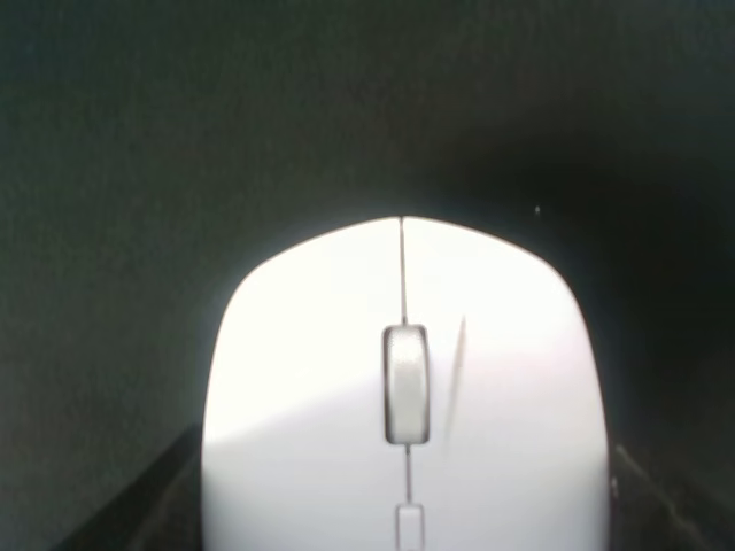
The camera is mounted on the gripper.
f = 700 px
> Tell me how far it is between pixel (239, 365) and pixel (538, 145). [cm]
7
> Which is closest to the camera between pixel (239, 432) and pixel (680, 412)?
pixel (239, 432)
> Determine the distance from pixel (239, 432) to pixel (626, 387). [cm]
8
> need distance pixel (470, 532) to pixel (355, 22)
[cm]
9
> How far away does pixel (626, 387) sit from the point where this was shot? [cm]
14
> Determine whether pixel (355, 22) is located at a distance greater than 20 centimeters from the camera. Reply YES or NO.
NO
> Tell me the distance between the camera and pixel (470, 532). [cm]
9
> Give me the depth of pixel (239, 365). [cm]
10
